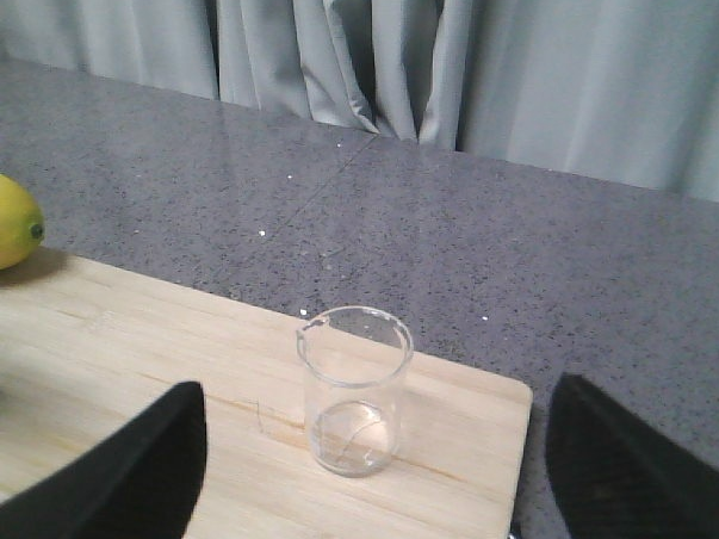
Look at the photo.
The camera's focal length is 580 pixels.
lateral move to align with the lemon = Left: 21.0 cm
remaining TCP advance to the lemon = 23.3 cm
